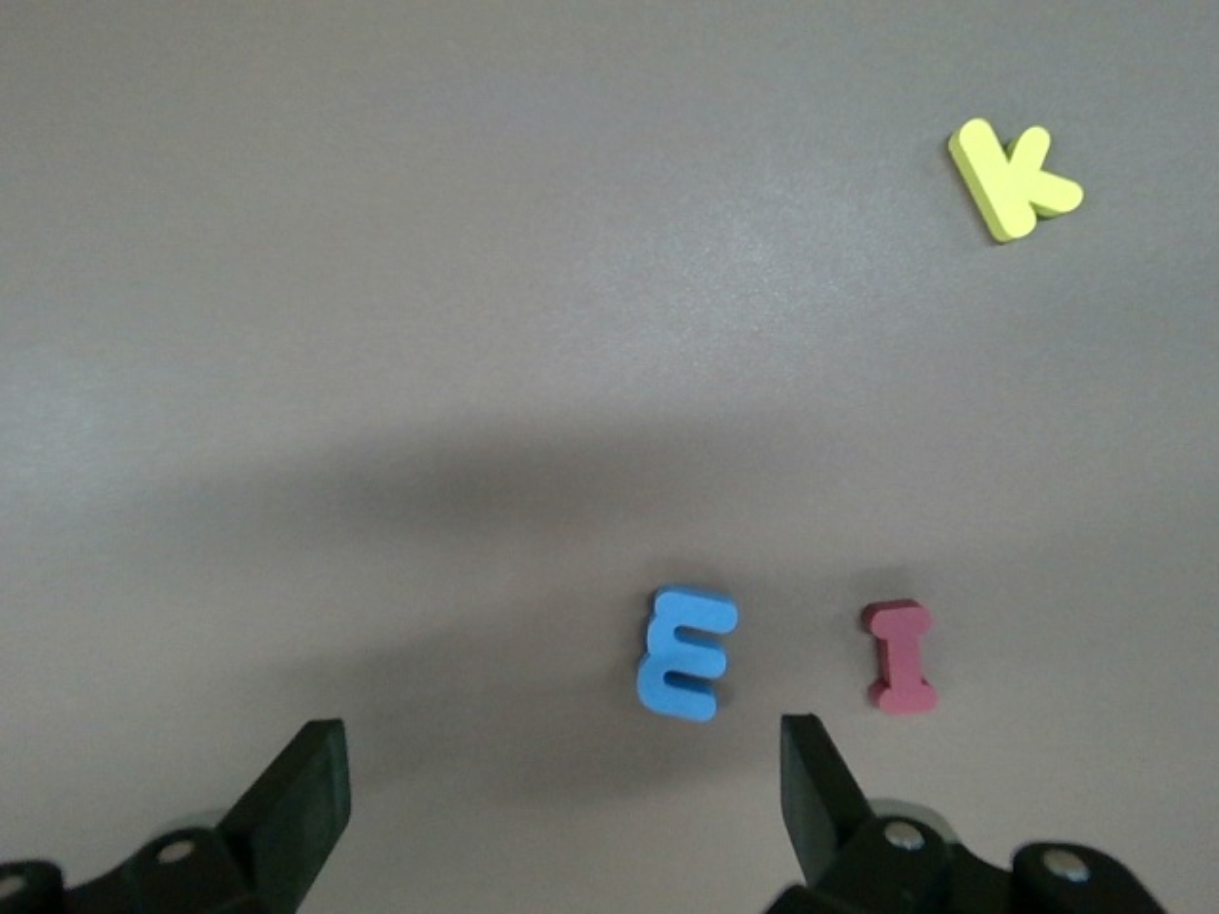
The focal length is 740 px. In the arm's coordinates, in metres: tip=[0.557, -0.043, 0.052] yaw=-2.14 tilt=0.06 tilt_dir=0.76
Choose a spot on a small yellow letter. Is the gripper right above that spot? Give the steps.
Small yellow letter: pixel (1010, 185)
Where the gripper would land: (585, 642)
Gap right in the image ~ 0.115 m
Gap up in the image ~ 0.127 m
Image right, in the arm's axes = (cos(yaw), sin(yaw)) = (cos(-2.14), sin(-2.14)) = (-0.539, -0.842)
Image up, in the arm's axes = (-sin(yaw), cos(yaw)) = (0.842, -0.539)
Move = gap right * image right + gap up * image up = 0.115 * (-0.539, -0.842) + 0.127 * (0.842, -0.539) = (0.045, -0.165) m
Target = tip + move = (0.557, -0.043) + (0.045, -0.165) = (0.602, -0.208) m
Distance to move = sqrt(0.045**2 + (-0.165)**2) = 0.171 m
Lined up (within 0.02 m)? 0.171 >= 0.02, so no
